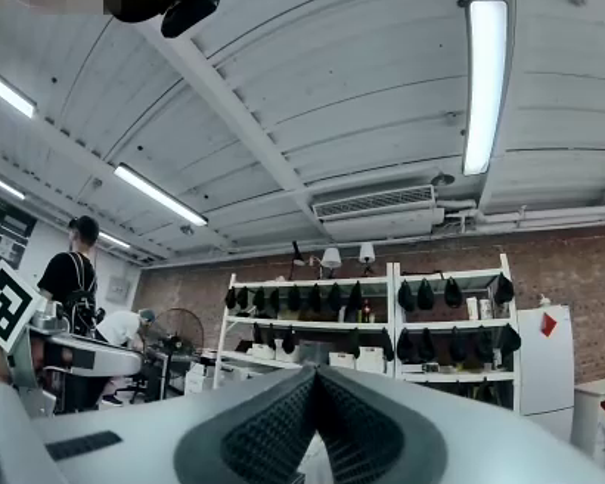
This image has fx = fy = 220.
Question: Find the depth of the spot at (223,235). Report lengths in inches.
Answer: 166.4 inches.

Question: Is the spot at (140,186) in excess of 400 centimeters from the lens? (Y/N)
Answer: N.

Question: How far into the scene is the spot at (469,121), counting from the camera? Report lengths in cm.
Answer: 113.6 centimeters.

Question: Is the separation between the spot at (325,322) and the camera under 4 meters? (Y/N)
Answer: Y.

